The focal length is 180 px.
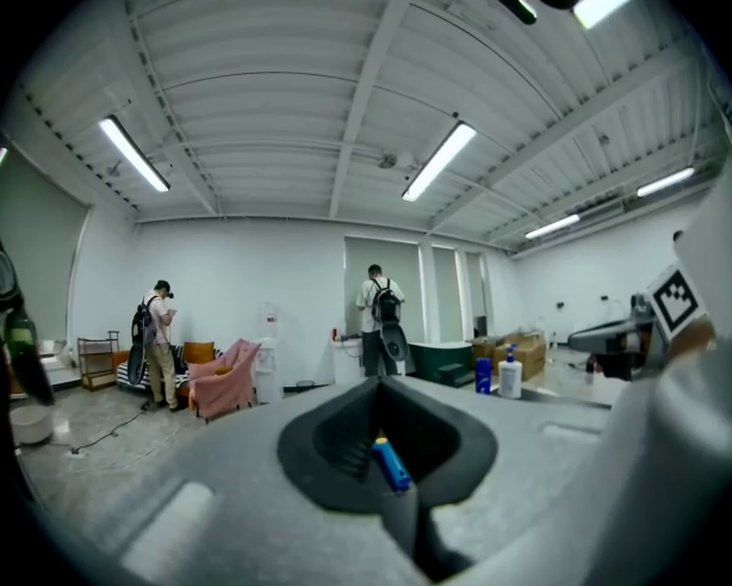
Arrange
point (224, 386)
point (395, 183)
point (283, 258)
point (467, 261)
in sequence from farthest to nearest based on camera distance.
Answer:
point (467, 261) → point (283, 258) → point (395, 183) → point (224, 386)

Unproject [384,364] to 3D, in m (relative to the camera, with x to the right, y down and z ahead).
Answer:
(0.228, 0.906, 2.174)

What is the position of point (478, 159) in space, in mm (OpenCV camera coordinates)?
(1322, -1594, 1604)

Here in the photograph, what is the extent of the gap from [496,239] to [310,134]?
158.71 inches

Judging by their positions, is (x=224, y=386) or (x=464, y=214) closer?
(x=224, y=386)

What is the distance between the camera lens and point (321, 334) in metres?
2.614

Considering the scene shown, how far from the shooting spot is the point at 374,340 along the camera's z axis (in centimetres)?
205.3

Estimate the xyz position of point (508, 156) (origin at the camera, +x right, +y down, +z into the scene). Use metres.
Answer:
(1.683, -1.631, 1.457)

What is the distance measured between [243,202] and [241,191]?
271mm

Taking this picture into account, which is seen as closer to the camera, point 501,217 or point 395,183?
point 395,183

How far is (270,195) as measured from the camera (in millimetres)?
2256

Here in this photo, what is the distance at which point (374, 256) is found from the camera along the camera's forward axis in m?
3.170

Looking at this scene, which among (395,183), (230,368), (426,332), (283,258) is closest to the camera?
(230,368)

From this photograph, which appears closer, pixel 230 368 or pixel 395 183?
pixel 230 368

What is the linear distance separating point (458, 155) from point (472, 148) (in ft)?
0.608

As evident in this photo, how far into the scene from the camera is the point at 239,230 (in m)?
2.444

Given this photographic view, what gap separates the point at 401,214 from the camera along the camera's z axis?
9.790 feet

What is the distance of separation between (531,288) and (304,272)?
5.534 meters

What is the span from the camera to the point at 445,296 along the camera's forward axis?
345.6cm

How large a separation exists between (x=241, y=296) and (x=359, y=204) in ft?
7.448

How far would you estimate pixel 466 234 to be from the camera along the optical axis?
11.260ft

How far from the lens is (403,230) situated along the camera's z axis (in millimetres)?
3353

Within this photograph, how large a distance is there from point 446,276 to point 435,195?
1.734m
